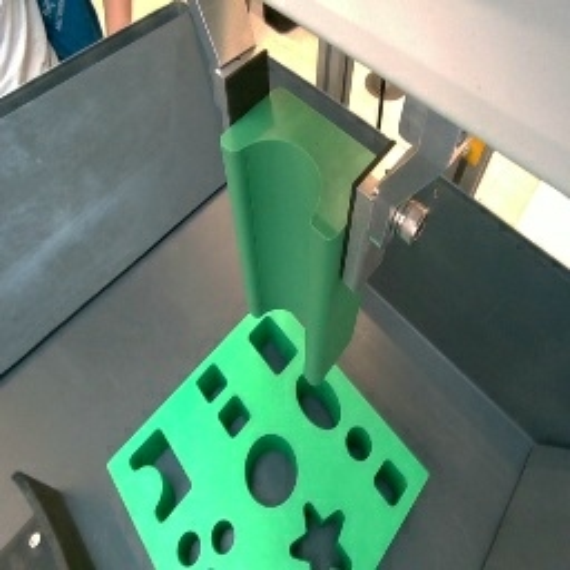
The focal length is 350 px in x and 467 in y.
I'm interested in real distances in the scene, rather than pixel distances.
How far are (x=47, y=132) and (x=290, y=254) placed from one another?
45.0 centimetres

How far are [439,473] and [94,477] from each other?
388 millimetres

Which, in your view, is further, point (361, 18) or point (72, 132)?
point (72, 132)

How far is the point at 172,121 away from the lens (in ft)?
1.775

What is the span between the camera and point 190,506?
1.084 ft

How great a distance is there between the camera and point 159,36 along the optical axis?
0.514 metres

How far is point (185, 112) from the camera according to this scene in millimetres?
551

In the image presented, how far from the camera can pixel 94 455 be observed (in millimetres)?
400

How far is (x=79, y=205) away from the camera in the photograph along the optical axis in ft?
1.575

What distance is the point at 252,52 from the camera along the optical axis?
0.137 meters

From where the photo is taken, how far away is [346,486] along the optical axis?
1.101 ft

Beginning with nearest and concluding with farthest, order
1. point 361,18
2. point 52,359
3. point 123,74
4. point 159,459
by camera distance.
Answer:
point 361,18, point 159,459, point 52,359, point 123,74

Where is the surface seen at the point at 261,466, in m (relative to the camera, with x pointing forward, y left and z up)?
(0.386, 0.019, -0.152)

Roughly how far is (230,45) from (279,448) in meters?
0.326

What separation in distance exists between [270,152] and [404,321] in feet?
1.244

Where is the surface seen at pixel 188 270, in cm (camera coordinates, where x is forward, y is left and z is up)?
(51.3, 13.4, 1.6)

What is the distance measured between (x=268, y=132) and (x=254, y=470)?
1.040 ft

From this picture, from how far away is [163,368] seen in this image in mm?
445

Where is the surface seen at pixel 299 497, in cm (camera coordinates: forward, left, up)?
(33.2, -2.0, -15.3)

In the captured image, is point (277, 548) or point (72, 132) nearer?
point (277, 548)

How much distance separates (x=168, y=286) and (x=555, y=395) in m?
0.476

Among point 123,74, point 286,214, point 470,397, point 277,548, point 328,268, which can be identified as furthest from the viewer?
point 123,74

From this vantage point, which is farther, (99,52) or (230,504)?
(99,52)
